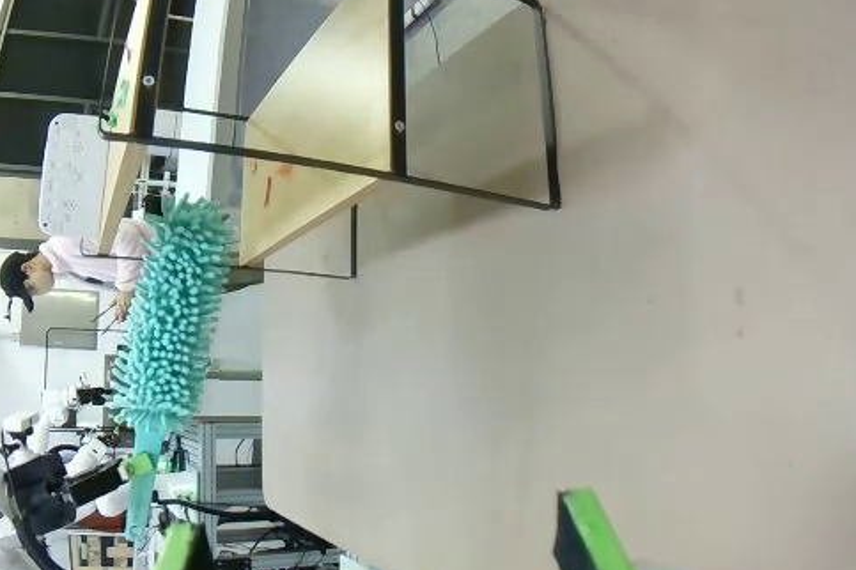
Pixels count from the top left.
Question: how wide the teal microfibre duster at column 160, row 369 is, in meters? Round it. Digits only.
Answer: 0.10

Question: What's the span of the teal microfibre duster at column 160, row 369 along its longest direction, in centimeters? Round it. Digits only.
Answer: 28

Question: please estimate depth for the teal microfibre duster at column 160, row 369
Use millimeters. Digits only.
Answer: 707

